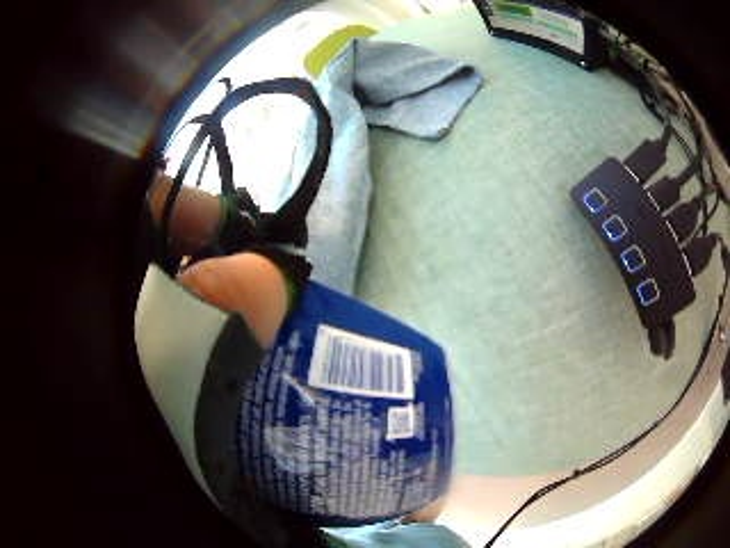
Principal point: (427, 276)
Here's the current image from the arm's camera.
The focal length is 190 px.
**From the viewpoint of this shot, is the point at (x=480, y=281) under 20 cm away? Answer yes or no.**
yes

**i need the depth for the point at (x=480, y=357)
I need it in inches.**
5.1 in

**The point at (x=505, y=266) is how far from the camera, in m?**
0.118 m

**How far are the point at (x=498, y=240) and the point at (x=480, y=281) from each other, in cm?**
3.1 cm

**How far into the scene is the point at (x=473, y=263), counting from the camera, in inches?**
5.0 in

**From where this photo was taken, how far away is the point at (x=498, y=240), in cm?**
11.9 cm

